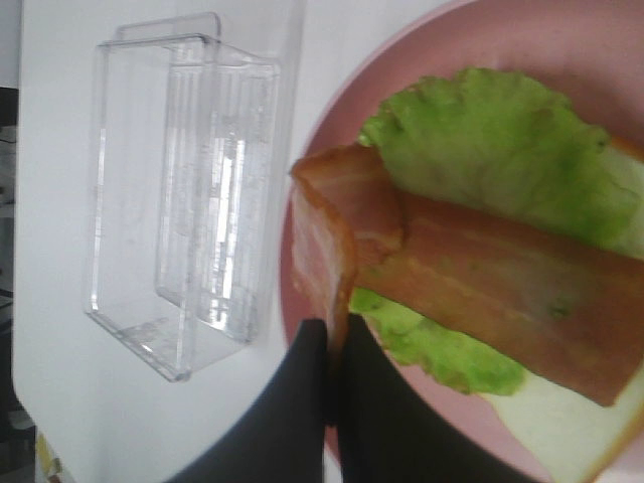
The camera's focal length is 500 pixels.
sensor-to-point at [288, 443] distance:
70 millimeters
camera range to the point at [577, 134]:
147 millimeters
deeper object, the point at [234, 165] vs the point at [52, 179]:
The point at [52, 179]
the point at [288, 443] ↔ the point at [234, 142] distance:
254 millimeters
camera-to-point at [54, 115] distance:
516 millimeters
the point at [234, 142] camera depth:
306 millimeters
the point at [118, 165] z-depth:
377 millimeters
